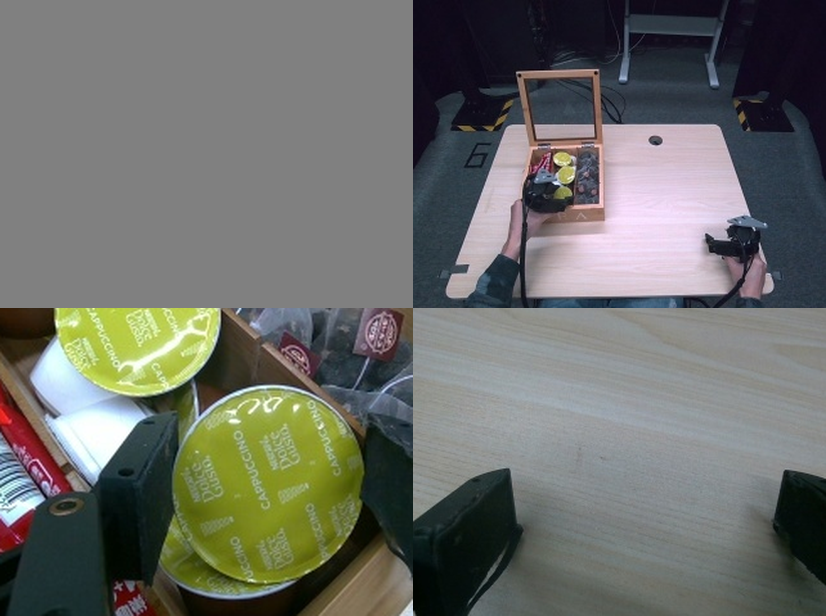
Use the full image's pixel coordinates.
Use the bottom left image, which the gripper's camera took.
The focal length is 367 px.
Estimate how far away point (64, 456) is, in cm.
10.1
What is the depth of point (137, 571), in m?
0.071
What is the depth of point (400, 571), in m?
0.085
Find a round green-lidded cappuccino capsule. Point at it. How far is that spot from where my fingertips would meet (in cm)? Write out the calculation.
Where the fingertips would meet: at (272, 446), depth ~ 11.4 cm
Round green-lidded cappuccino capsule: at (267, 483), depth ~ 8.8 cm
Ahead = object depth - fingertip depth = 8.8 - 11.4 = -2.6 cm
Right of the fingertips ~ -0.3 cm
Down from the fingertips ~ 0.7 cm
Distance = sqrt(ahead**2 + right**2 + down**2) = sqrt((-2.6)**2 + (-0.3)**2 + 0.7**2) = 2.7 cm
